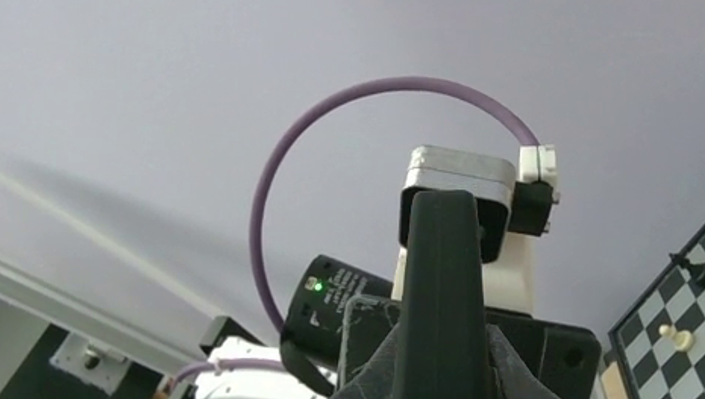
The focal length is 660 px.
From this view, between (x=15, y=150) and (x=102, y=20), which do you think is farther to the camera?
(x=15, y=150)

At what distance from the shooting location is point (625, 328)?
72.3 cm

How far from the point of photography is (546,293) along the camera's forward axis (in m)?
0.804

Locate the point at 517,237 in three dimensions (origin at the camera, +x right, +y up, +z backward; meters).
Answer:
(0.070, -0.016, -0.272)

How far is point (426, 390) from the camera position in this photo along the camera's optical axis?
82mm

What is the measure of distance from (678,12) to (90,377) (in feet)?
3.751

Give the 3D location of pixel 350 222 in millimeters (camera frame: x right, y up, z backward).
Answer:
(1, -30, -842)

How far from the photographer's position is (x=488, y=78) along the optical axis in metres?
0.718

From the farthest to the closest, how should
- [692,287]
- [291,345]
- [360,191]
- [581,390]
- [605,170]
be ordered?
[360,191] > [605,170] > [692,287] > [291,345] > [581,390]

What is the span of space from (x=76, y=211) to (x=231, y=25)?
40.6 cm

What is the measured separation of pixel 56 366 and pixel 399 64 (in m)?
0.896

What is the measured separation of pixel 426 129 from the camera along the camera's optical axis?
748 mm

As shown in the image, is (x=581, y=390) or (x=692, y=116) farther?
(x=692, y=116)

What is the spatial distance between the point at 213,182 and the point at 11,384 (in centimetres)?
62.4

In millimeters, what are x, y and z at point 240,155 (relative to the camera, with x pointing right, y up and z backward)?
(-138, 54, -878)

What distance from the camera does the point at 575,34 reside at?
675mm

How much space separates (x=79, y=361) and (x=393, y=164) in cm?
80.4

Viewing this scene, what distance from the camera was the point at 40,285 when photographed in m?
0.891

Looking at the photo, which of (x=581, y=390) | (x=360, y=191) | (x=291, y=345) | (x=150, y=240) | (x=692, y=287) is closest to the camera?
(x=581, y=390)

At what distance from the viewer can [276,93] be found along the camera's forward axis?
32.29 inches

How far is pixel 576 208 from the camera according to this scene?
29.35 inches

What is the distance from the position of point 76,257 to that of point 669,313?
861 millimetres

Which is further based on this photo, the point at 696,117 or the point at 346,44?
the point at 346,44
